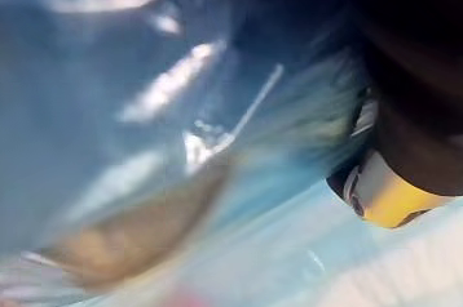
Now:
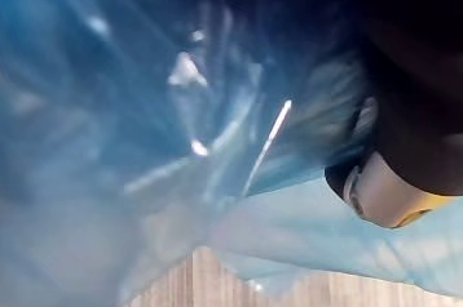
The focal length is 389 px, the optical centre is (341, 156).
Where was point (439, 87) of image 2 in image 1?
on the gripper
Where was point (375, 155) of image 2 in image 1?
on the gripper
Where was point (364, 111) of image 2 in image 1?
on the gripper
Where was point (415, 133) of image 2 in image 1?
on the gripper
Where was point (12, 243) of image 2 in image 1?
out of view
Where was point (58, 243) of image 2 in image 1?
out of view
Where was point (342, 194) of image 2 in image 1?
on the gripper
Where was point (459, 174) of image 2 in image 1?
on the gripper
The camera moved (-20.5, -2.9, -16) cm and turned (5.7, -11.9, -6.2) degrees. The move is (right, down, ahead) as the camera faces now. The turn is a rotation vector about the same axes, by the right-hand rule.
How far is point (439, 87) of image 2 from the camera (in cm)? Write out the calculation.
In image 1: it moves with the camera, so can't triangulate
Depth ≈ 6.7 cm
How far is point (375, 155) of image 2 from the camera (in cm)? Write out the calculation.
In image 1: it moves with the camera, so can't triangulate
Depth ≈ 9.0 cm
